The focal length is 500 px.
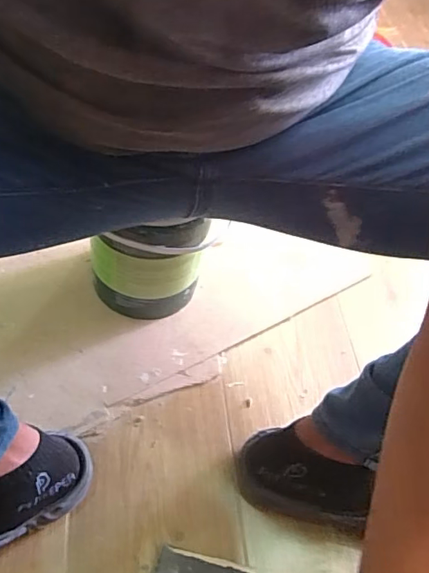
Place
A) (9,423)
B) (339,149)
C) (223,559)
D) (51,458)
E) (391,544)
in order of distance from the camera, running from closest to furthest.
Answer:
(391,544) → (339,149) → (9,423) → (51,458) → (223,559)

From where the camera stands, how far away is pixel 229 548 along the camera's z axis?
22.63 inches

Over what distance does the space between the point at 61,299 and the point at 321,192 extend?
1.500ft

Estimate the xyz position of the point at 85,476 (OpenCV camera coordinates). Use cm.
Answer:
(-14.9, 21.9, 55.5)

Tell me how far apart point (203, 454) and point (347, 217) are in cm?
36.2

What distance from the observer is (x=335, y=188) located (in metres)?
0.41

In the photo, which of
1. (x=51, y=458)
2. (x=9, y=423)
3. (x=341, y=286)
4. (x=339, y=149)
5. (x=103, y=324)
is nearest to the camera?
(x=339, y=149)

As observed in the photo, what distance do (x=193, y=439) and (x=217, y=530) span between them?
4.43 inches

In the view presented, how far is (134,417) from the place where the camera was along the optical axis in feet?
2.11

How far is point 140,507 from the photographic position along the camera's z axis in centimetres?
58.0

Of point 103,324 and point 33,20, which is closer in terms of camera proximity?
point 33,20

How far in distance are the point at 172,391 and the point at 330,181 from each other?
37.9 centimetres

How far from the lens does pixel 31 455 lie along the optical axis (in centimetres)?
47.4

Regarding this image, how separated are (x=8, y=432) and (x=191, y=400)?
0.28 meters

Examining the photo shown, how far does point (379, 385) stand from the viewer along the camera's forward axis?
49.0cm

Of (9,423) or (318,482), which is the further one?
(318,482)

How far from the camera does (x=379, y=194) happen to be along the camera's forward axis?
401 millimetres

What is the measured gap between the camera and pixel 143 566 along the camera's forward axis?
0.54 metres

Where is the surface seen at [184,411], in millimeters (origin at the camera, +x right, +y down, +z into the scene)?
(-41, 167, 664)

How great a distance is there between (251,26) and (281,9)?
0.02m

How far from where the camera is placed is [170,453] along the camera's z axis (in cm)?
62.8

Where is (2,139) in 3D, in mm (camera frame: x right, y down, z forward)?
(-144, -99, 331)

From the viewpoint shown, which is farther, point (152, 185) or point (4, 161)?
point (152, 185)
